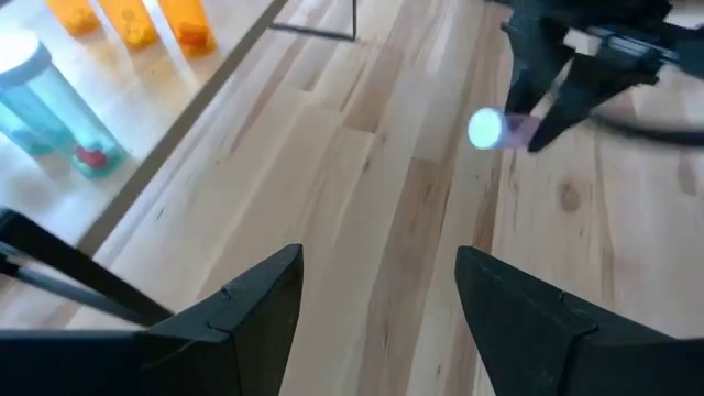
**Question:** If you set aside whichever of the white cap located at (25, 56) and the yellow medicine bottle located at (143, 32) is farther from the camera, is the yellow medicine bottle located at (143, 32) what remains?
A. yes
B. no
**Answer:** B

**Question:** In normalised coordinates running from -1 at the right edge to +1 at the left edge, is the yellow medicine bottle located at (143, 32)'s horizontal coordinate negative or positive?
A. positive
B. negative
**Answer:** A

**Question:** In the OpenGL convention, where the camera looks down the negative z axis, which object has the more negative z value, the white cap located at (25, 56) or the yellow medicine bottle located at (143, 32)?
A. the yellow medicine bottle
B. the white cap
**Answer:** A

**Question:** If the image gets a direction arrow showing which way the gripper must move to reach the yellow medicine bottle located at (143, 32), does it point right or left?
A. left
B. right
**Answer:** A

